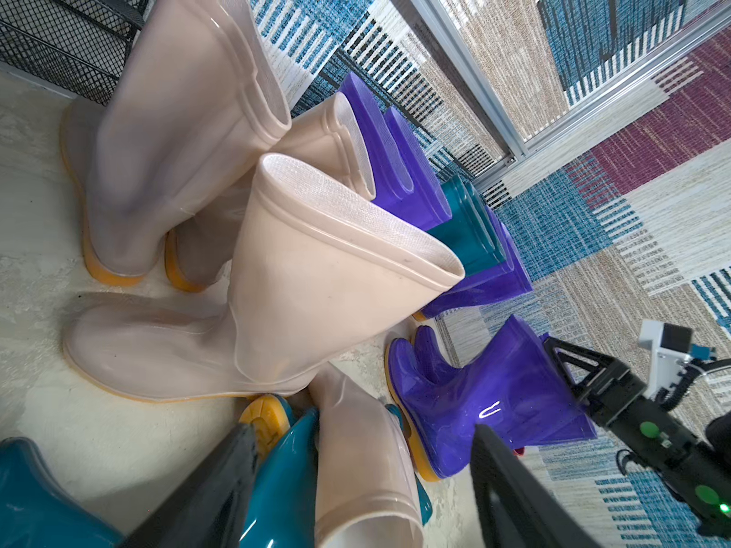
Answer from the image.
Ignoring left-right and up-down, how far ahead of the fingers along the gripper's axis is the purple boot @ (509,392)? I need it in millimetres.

Still 258 millimetres.

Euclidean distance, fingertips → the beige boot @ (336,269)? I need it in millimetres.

About 119 millimetres straight-line.

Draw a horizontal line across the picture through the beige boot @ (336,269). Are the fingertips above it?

No.

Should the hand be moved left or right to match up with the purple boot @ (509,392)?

Confirmed: right.

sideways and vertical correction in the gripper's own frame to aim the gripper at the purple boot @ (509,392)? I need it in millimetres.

Move 211 millimetres to the right and 268 millimetres down.

